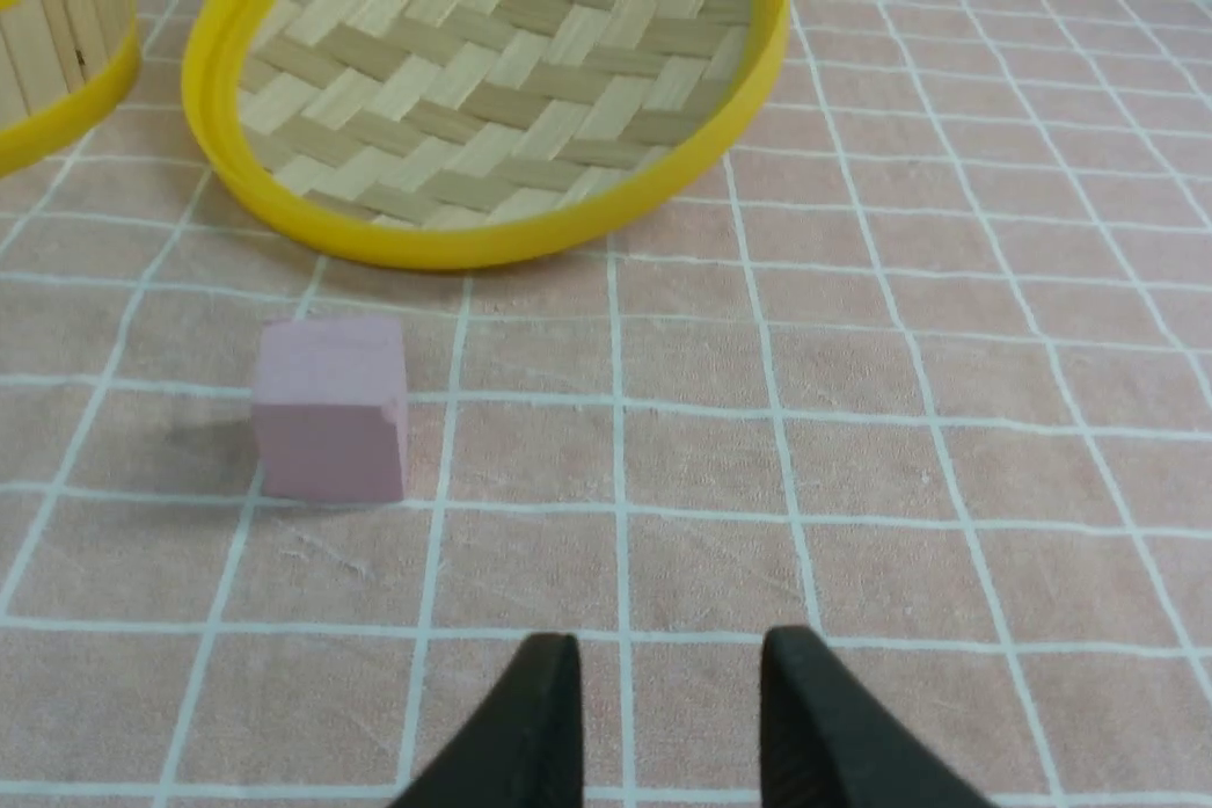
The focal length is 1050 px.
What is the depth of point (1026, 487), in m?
0.301
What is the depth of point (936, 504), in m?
0.293
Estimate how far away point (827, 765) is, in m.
0.087
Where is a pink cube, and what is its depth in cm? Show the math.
Position in the image: (329, 413)
Edges: (329, 319), (329, 502)
Size in the image = 502 - 319 = 183 px
Actual size ≈ 4.7 cm
Distance from the camera = focal length · actual size / size in the image = 1050 · 4.7 / 183 = 27.0 cm
